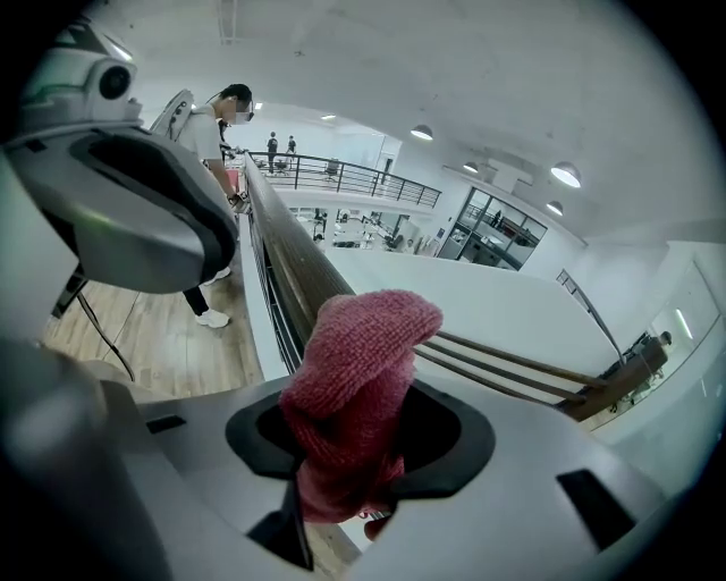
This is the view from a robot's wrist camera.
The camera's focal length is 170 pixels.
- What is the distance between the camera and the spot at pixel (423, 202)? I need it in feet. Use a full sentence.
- The estimated depth of the spot at pixel (423, 202) from the camera is 23.9 ft.
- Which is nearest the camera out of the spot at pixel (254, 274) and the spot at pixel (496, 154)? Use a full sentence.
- Between the spot at pixel (254, 274) and the spot at pixel (496, 154), the one that comes first in depth is the spot at pixel (254, 274).
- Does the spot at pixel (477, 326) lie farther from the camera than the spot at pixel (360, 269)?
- no
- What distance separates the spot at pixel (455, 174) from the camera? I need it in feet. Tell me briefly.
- The spot at pixel (455, 174) sits 20.4 ft from the camera.
